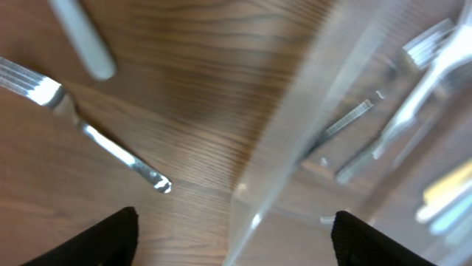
1. Break down the path from the hand to the metal fork located at (28,83) into its three gripper-frame parts. A rough figure will do.
0.19 meters left, 0.02 meters up, 0.14 meters forward
